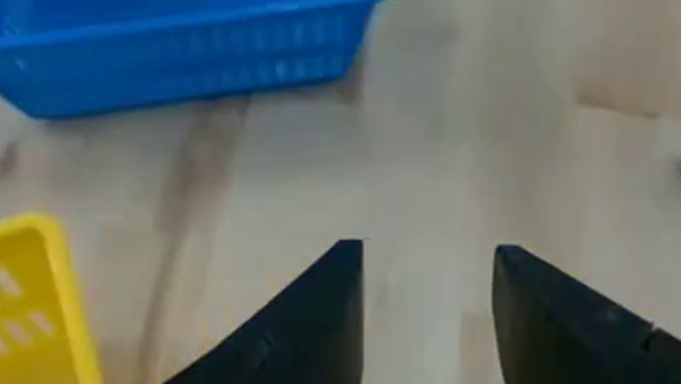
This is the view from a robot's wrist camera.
distance from camera to the surface at x=677, y=151 = 286 millimetres.
distance from camera to the surface at x=261, y=344 = 72 millimetres.
distance from camera to the surface at x=299, y=74 = 280 millimetres.
